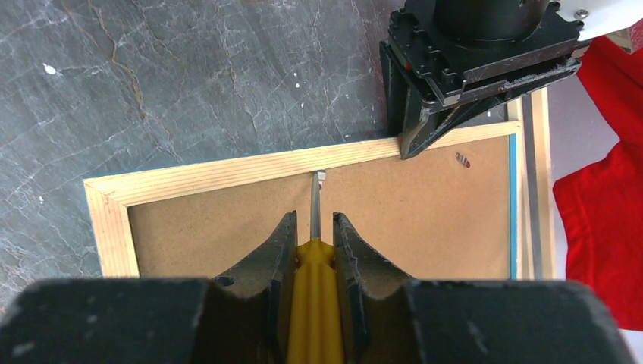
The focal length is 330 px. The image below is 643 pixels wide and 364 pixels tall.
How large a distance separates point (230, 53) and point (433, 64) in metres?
0.118

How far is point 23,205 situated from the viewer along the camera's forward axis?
5.66 inches

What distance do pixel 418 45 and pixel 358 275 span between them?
163mm

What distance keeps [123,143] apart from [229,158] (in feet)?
0.175

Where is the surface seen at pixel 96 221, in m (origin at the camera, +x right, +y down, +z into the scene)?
(-0.099, 0.017, 0.145)

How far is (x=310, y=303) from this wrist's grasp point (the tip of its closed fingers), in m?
0.059

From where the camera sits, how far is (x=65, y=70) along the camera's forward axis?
150 millimetres

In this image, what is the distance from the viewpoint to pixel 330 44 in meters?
0.238

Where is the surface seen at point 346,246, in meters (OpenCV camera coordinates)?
(0.008, 0.019, 0.100)

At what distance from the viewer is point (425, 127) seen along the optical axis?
230mm

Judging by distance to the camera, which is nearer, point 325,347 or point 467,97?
point 325,347

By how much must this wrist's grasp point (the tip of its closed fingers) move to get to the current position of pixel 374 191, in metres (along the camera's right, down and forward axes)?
(0.045, -0.010, 0.112)

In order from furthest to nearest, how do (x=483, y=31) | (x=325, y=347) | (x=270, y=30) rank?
(x=270, y=30)
(x=483, y=31)
(x=325, y=347)

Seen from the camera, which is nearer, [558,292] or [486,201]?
[558,292]

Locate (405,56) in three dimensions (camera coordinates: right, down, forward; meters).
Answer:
(0.051, -0.075, 0.194)

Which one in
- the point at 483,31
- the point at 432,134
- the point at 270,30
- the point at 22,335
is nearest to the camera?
the point at 22,335

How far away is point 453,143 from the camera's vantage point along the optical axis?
1.042ft

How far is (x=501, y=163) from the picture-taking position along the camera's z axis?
0.386 m

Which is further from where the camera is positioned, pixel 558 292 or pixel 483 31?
pixel 483 31

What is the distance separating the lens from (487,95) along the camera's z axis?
7.57 inches

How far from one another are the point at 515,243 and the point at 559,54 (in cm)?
29.7

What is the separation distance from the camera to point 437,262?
0.320m

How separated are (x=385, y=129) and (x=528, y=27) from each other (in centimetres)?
12.6

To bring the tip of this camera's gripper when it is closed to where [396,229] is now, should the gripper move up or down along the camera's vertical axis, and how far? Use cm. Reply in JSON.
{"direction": "down", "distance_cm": 2.3}

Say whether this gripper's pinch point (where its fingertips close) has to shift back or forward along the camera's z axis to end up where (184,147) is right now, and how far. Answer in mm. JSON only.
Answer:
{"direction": "forward", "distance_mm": 33}

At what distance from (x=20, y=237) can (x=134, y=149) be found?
0.198ft

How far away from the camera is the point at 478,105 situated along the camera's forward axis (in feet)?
0.716
